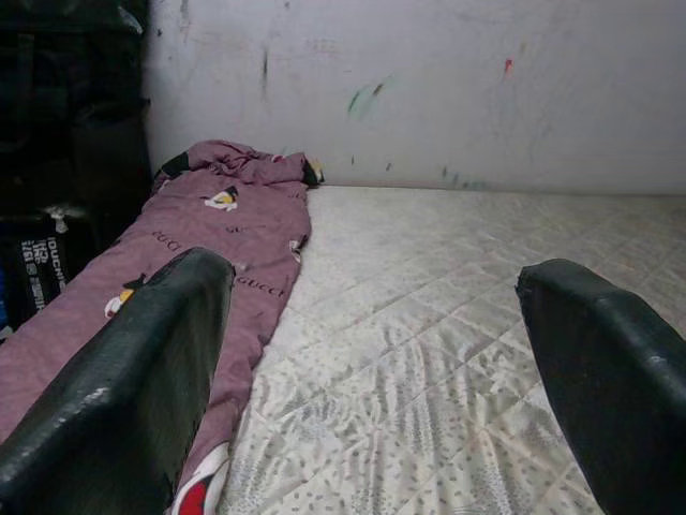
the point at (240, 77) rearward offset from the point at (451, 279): 416 millimetres
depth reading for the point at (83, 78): 985 millimetres
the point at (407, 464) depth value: 528 millimetres
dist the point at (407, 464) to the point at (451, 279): 469 millimetres
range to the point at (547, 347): 92 millimetres
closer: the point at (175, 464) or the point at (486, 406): the point at (175, 464)
